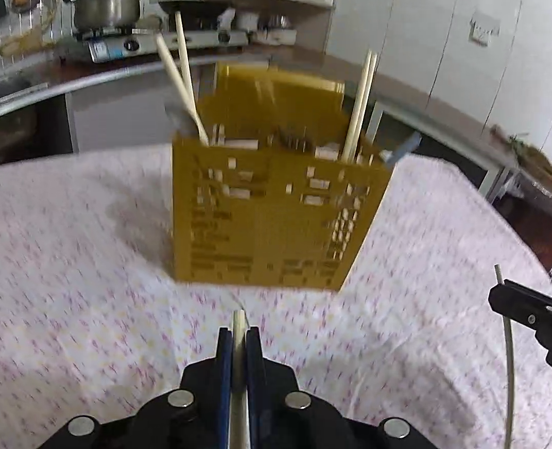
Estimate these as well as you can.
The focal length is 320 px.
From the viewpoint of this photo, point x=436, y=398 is 22cm away.
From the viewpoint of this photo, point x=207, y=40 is 109cm away.
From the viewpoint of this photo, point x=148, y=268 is 26cm away.
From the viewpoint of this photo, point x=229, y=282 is 27cm away.
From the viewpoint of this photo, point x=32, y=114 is 72cm away.
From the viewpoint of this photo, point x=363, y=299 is 29cm away.
